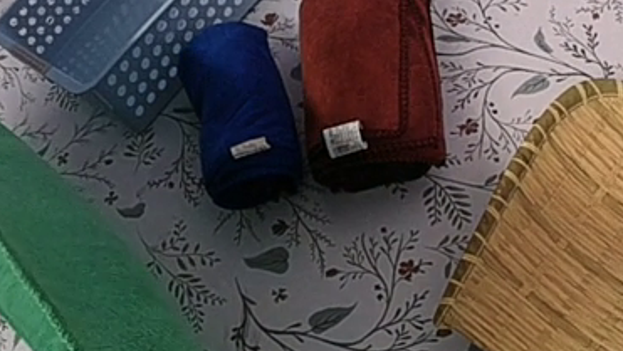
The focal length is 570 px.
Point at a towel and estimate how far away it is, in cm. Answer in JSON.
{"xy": [370, 73], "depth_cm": 36.5}
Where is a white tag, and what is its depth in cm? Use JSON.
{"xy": [343, 140], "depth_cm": 34.6}
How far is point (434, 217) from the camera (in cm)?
36.6
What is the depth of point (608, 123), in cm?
32.7
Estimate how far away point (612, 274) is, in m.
0.298
